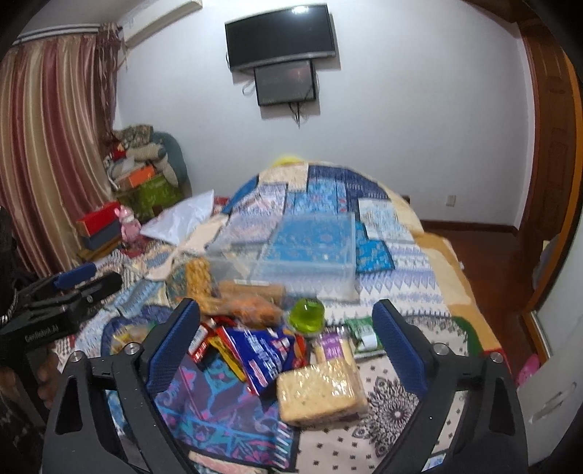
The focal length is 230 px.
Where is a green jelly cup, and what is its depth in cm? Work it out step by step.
Pixel: (306, 314)
Opposite edges: (299, 333), (317, 299)
Size in the image = sqrt((317 - 299)^2 + (333 - 299)^2) = 38 px
True size: about 5.2 cm
Depth = focal length * true size / size in the image = 230 * 5.2 / 38 = 31.5 cm
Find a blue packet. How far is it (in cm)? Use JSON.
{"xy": [263, 350], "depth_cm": 22.1}
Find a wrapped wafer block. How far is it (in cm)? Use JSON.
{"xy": [320, 392], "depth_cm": 17.7}
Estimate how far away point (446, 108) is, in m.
1.052
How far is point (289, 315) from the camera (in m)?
0.309
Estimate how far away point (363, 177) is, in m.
0.810
